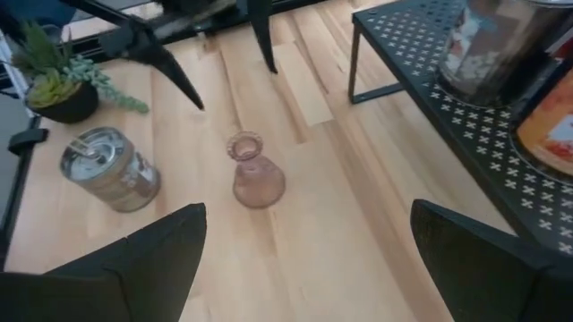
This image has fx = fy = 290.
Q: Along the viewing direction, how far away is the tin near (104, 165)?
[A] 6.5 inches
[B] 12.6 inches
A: B
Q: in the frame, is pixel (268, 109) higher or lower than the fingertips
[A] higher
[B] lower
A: A
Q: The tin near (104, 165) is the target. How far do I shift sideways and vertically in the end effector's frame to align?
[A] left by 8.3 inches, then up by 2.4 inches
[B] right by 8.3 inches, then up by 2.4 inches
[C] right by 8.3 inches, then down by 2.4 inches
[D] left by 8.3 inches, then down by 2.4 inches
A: D
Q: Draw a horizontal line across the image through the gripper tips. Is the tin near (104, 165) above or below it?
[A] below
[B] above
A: B
